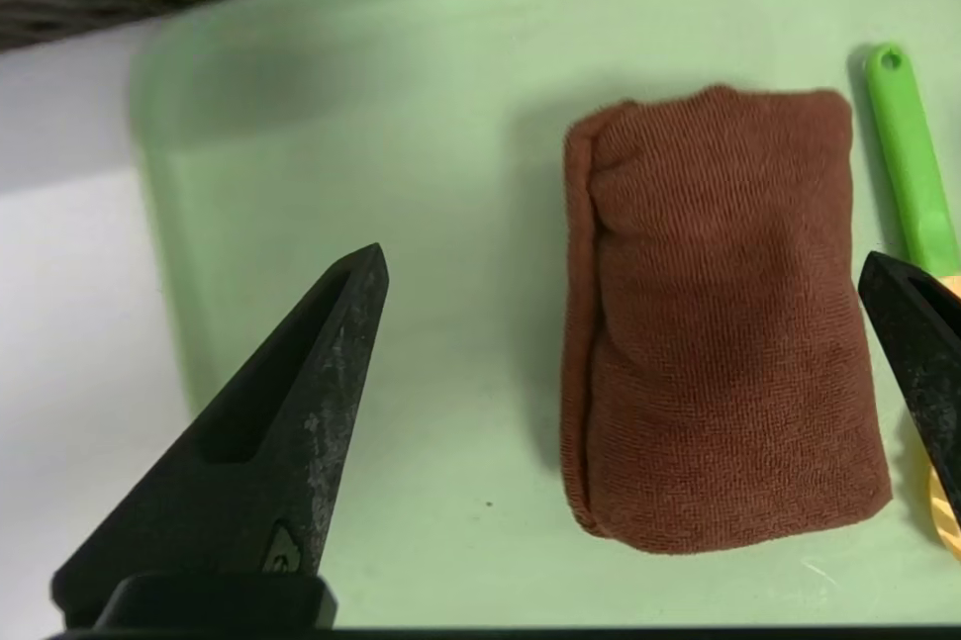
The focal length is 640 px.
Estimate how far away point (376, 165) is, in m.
0.22
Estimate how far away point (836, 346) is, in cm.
16.0
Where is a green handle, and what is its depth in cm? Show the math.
Pixel: (892, 79)
Opposite edges: (888, 168), (936, 156)
Size in pixels = sqrt((936 - 888)^2 + (168 - 156)^2) = 49 px
Actual size: about 1.5 cm
Distance from the camera = focal length * actual size / size in pixels = 640 * 1.5 / 49 = 19.6 cm
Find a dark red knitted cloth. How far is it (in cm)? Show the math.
Pixel: (724, 455)
Opposite edges: (686, 98), (733, 546)
Size in pixels = sqrt((733 - 686)^2 + (546 - 98)^2) = 450 px
Actual size: about 11.6 cm
Distance from the camera = focal length * actual size / size in pixels = 640 * 11.6 / 450 = 16.5 cm
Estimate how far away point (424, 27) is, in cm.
21.7
